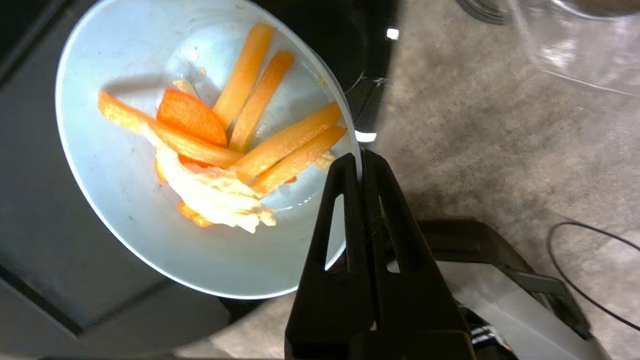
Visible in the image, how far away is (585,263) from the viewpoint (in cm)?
80.2

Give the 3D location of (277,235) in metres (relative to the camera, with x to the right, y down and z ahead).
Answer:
(-0.021, 0.028, 0.176)

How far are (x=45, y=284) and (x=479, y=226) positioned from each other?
76.1 cm

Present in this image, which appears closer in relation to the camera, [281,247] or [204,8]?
[204,8]

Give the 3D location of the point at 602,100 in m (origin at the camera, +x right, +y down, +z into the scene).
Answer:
(0.539, -0.152, 0.632)

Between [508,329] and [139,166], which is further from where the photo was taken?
[508,329]

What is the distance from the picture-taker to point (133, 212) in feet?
0.543

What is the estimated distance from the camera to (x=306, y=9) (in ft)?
0.830

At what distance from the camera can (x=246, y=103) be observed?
0.150 metres

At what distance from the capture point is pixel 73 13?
0.272m

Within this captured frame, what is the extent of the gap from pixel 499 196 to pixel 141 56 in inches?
30.38

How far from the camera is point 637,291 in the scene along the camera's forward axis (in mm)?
820

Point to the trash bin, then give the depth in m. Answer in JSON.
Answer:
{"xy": [591, 31], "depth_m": 0.336}

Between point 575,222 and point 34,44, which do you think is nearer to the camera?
point 34,44

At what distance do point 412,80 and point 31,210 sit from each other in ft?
2.017

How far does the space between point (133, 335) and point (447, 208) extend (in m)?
0.640

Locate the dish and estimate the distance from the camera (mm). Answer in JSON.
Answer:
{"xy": [124, 197], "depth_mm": 164}

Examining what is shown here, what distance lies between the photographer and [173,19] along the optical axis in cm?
13.8

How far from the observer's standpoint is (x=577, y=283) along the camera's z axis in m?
0.832
